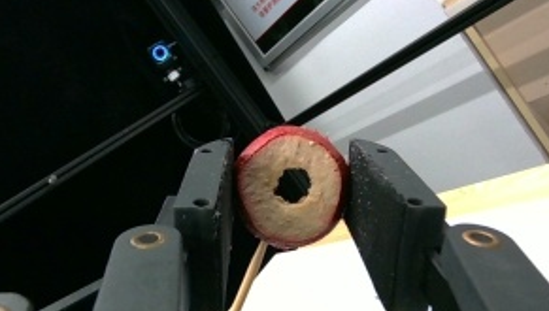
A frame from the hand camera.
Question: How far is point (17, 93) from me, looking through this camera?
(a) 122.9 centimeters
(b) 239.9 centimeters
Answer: a

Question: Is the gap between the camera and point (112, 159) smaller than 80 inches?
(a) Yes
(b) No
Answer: a

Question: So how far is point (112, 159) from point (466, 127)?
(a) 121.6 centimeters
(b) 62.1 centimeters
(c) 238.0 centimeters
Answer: a

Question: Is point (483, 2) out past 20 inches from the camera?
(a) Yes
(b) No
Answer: a

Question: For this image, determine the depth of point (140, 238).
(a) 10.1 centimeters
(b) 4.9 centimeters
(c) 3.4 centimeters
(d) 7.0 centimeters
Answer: d

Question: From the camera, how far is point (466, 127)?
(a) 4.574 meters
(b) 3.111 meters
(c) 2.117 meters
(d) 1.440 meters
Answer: d

